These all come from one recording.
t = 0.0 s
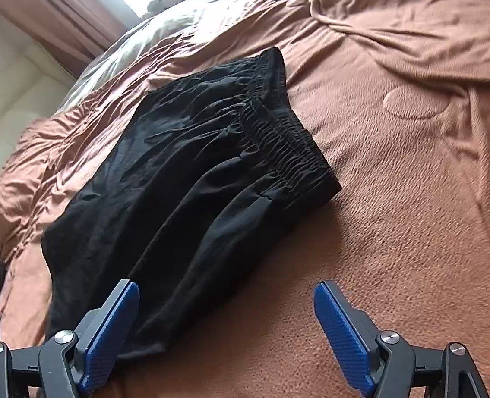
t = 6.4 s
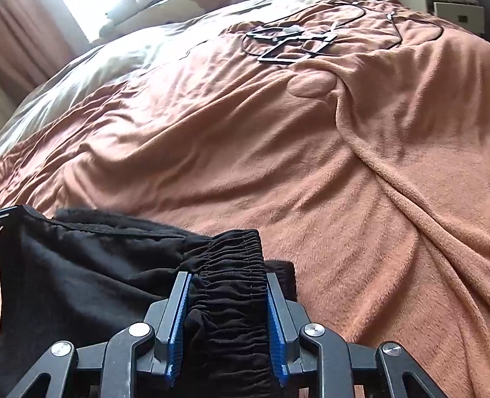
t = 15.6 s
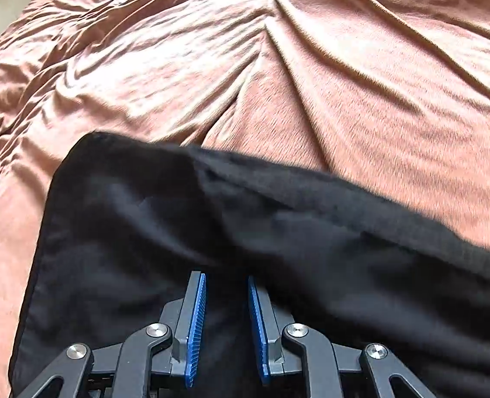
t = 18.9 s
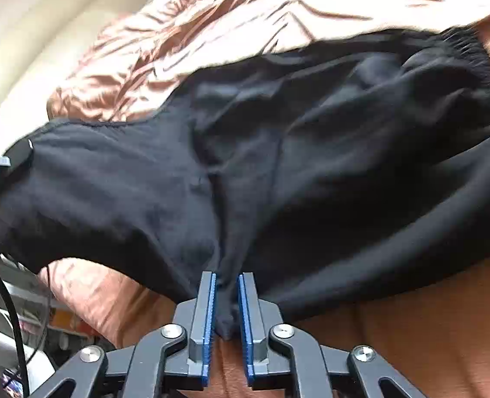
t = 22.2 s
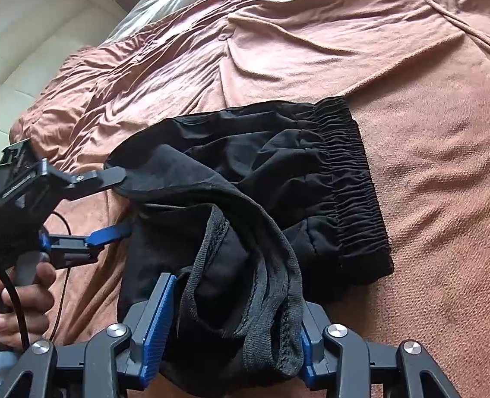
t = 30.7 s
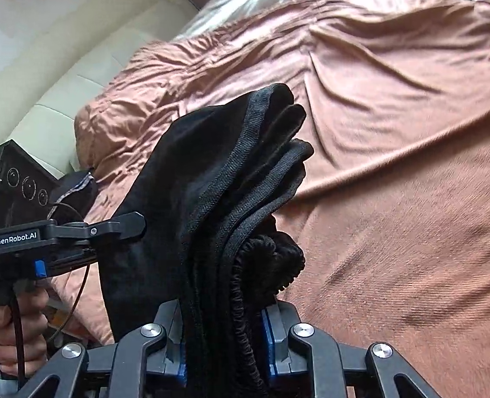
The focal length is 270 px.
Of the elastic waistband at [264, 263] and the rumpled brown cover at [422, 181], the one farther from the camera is the rumpled brown cover.
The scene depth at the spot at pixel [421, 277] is 0.134 meters.
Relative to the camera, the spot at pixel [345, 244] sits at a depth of 0.180 meters.
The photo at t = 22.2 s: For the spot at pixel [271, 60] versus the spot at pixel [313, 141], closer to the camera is the spot at pixel [313, 141].
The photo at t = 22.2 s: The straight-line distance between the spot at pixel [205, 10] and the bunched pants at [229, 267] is 0.798 meters.
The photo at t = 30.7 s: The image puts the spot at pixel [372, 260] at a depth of 0.161 meters.
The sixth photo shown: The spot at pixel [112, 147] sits 0.715 meters from the camera.
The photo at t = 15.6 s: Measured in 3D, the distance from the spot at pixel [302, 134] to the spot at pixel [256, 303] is 0.086 meters.
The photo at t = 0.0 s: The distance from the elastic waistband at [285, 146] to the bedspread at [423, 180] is 0.093 meters.
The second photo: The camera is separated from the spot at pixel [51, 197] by 0.348 meters.
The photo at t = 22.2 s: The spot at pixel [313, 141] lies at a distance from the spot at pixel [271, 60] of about 0.218 meters.
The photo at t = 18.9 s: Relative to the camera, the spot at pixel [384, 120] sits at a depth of 0.124 meters.
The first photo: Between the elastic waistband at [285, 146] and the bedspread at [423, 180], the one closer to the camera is the bedspread.
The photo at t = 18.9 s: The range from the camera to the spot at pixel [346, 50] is 0.180 meters.
